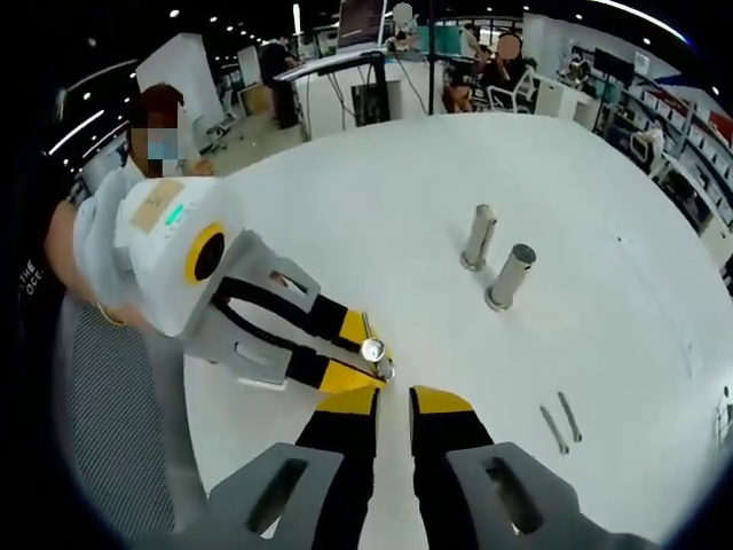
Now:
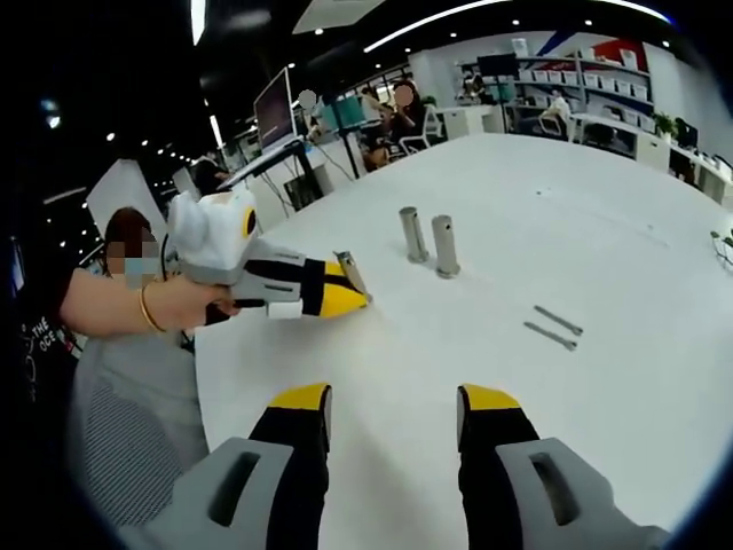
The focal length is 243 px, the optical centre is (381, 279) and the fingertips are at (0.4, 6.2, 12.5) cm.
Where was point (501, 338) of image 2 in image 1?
[512, 413]
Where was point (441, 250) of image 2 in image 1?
[504, 278]
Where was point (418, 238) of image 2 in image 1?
[484, 243]
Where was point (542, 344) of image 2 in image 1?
[544, 437]
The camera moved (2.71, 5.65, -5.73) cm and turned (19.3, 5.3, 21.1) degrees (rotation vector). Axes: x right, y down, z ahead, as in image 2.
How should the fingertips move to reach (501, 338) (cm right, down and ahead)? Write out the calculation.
Match in image 1: (512, 413)
Lens distortion: too large to triangulate
Depth by eye ≈ 17.9 cm
Right of the camera ≈ 9.8 cm
Down from the camera ≈ 4.8 cm
From the fingertips = (right, down, depth) − fingertips = (9.8, 4.8, 17.9) − (0.4, 6.2, 12.5) = (9.4, -1.4, 5.4) cm
Is that point where the fingertips would close? no
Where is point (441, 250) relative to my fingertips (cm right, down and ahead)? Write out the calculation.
Match in image 1: (504, 278)
Lens distortion: small
Without the rotation = (504, 278) rotated by (-19.3, -5.3, -21.1) degrees = (486, 318)
Disparity in y = 318 − 250 = 68 px
Pixels from centre = 318 − 279 = 39 px
Depth = (focal length × move down − pixels from centre × move ahead) / disparity = (243 × 5.65 − 39 × (-5.73)) / 68 = (1372.95 − (-223.47)) / 68 = 1596.42 / 68 = 23.5 cm
Right of the camera = (x − centre x) × depth / focal length = (441 − 381) × 23.5 / 243 = 5.8 cm
Down from the camera = (y − centre y) × depth / focal length = (250 − 279) × 23.5 / 243 = -2.8 cm
From the fingertips = (right, down, depth) − fingertips = (5.8, -2.8, 23.5) − (0.4, 6.2, 12.5) = (5.4, -9.0, 11.0) cm
Is that point where the fingertips would close? no
